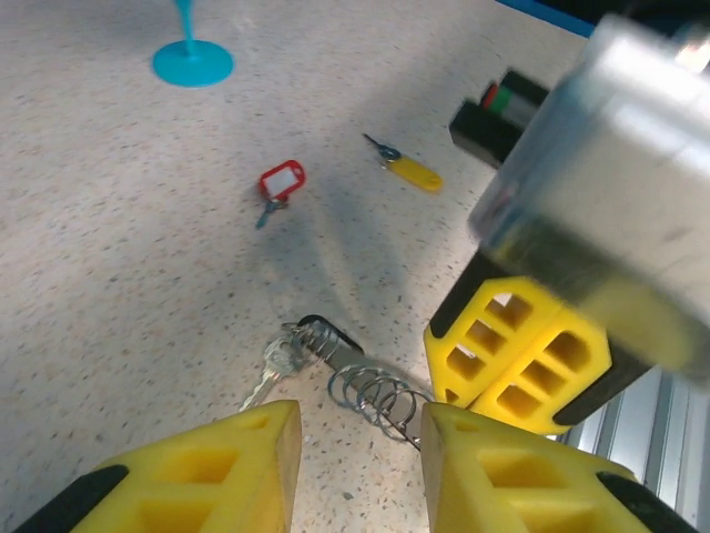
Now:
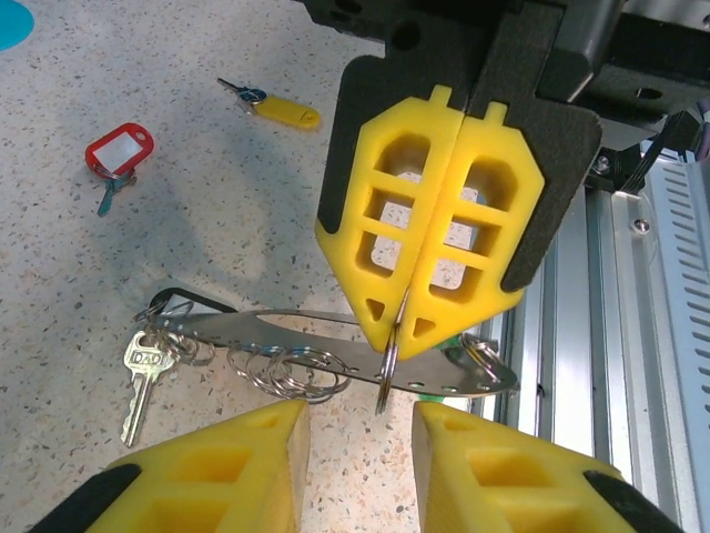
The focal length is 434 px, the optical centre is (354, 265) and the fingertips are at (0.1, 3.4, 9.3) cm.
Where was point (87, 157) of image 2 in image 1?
[259, 182]
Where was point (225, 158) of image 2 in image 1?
[358, 202]
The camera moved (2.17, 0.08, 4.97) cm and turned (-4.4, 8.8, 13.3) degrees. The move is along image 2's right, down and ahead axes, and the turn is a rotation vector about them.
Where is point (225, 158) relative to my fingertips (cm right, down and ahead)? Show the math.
Same point in image 1: (358, 202)
Lens distortion: small
Without the rotation = (358, 202) rotated by (4.4, -8.8, -13.3) degrees = (272, 175)
Parallax in x = 272 − 225 = 47 px
Pixels from centre = 272 − 354 = -82 px
Depth = (focal length × move right − pixels from centre × move ahead) ÷ parallax = (434 × 2.17 − (-82) × 4.97) ÷ 47 = (941.78 − (-407.54)) ÷ 47 = 1349.32 ÷ 47 = 28.7 cm
Right of the camera = (x − centre x) × depth ÷ focal length = (225 − 354) × 28.7 ÷ 434 = -8.5 cm
Down from the camera = (y − centre y) × depth ÷ focal length = (158 − 265) × 28.7 ÷ 434 = -7.1 cm
Offset = (right, down, depth) − fingertips = (-8.5, -7.1, 28.7) − (0.1, 3.4, 9.3) = (-8.6, -10.5, 19.4) cm
Between the fingers? no
